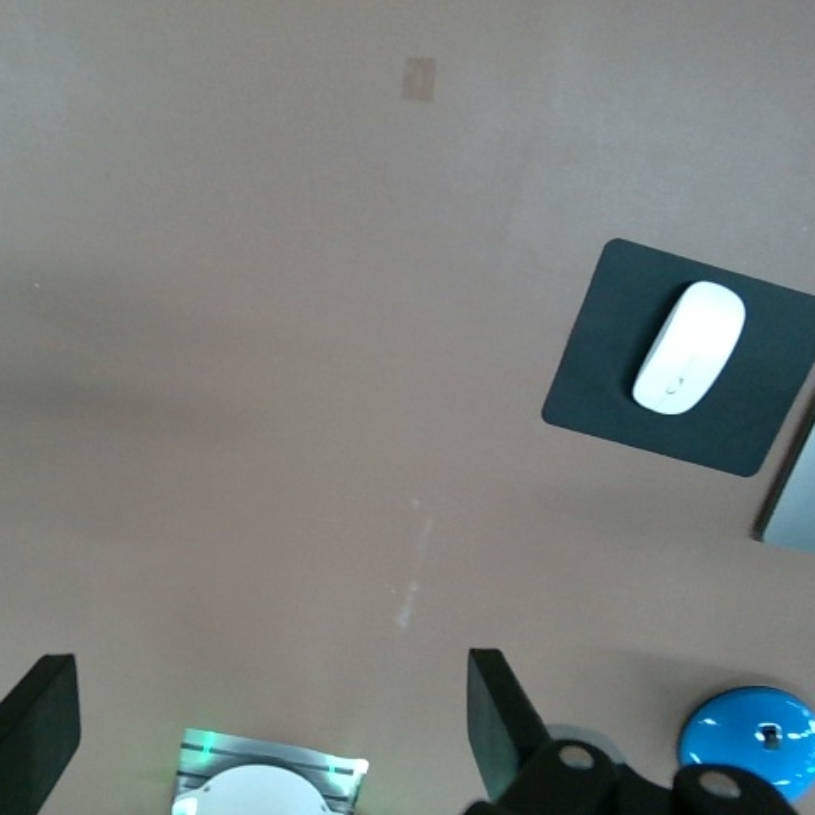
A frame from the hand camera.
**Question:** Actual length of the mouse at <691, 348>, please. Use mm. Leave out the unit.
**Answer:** 110

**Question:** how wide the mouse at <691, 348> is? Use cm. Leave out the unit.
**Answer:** 6.0

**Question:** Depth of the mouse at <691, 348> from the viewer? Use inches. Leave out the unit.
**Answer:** 20.7

